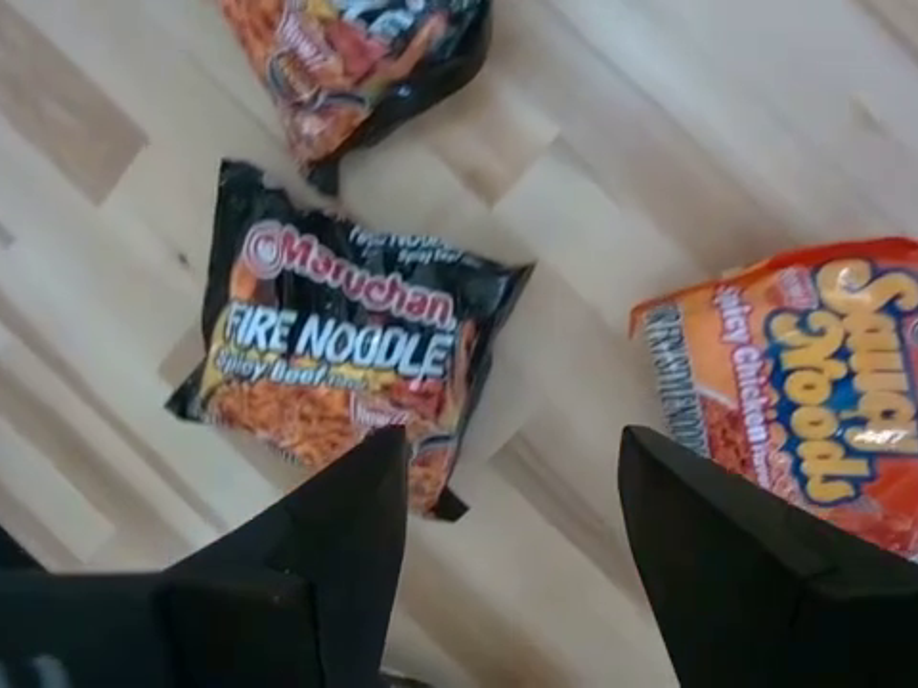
Q: How far does the hand need to go straight ahead to be even with the crinkly black Maruchan fire-noodle packet seen at (356, 314) in cm? Round it.
A: 15
Q: To grab the crinkly black Maruchan fire-noodle packet seen at (356, 314), do I steer left or right?
A: left
